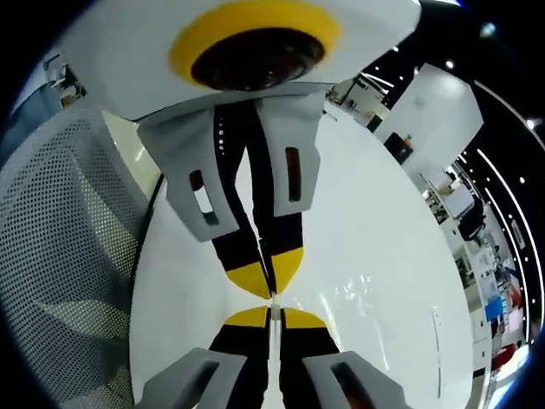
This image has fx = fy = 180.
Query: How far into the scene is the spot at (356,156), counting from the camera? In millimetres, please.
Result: roughly 629 millimetres
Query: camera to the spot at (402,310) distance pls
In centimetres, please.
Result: roughly 23.8 centimetres
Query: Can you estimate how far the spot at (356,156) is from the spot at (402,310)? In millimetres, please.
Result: roughly 554 millimetres
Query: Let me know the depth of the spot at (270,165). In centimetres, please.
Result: roughly 8.1 centimetres
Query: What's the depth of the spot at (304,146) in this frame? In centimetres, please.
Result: roughly 7.9 centimetres
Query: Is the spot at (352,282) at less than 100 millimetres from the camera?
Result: no
